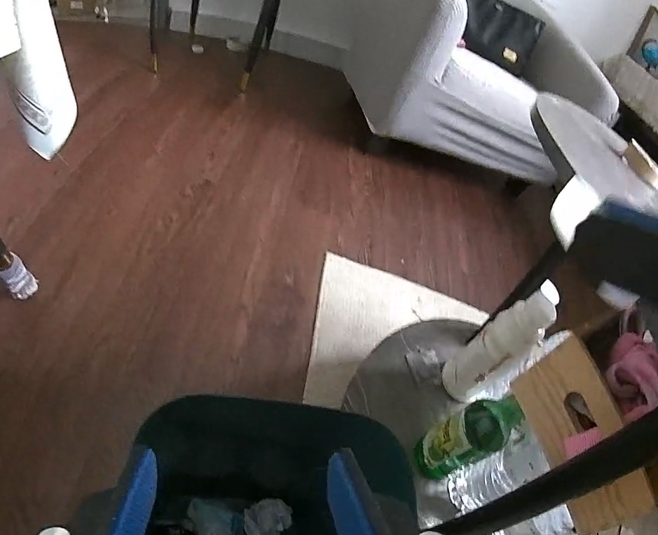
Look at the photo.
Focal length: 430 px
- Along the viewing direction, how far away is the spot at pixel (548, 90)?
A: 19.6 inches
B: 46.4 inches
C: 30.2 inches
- B
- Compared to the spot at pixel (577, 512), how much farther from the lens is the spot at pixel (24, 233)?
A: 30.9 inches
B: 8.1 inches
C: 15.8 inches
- C
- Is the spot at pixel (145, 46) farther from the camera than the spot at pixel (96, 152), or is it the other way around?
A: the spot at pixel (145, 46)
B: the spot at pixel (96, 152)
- A
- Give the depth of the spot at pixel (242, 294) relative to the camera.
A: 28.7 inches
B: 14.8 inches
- A
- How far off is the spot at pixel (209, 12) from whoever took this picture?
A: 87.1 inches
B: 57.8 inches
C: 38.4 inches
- B
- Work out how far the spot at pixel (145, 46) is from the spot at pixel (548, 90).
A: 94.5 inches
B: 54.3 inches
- B
